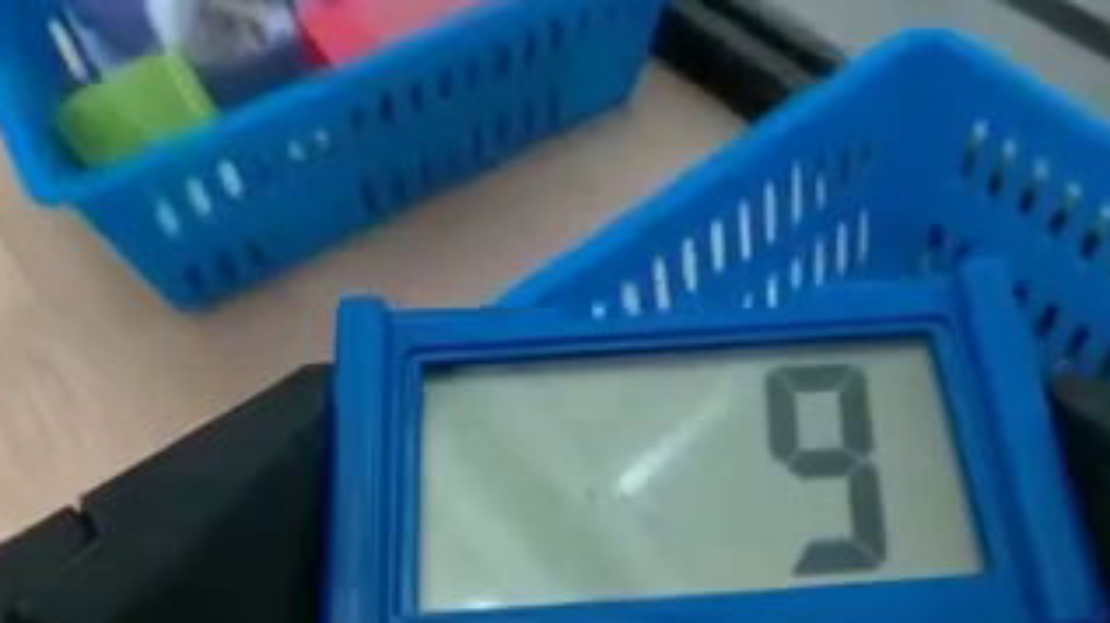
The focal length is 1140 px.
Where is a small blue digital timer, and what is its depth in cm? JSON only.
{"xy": [684, 505], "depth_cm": 9.4}
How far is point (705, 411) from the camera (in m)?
0.10
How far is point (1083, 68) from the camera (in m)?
1.54
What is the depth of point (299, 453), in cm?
8.8
